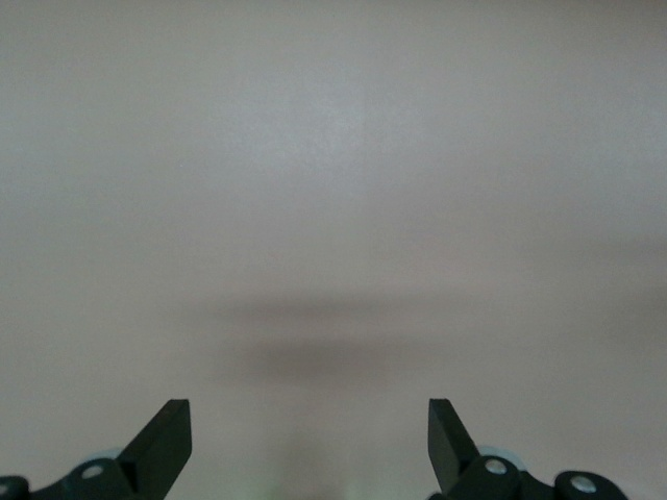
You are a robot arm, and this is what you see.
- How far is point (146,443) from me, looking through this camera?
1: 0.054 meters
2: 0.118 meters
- 2
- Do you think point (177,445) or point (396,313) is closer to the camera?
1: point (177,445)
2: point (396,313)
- 1
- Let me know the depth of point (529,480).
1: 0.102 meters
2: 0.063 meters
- 1
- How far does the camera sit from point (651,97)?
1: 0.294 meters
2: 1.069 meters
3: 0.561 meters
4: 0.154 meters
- 3
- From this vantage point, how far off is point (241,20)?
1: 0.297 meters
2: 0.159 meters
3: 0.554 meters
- 3
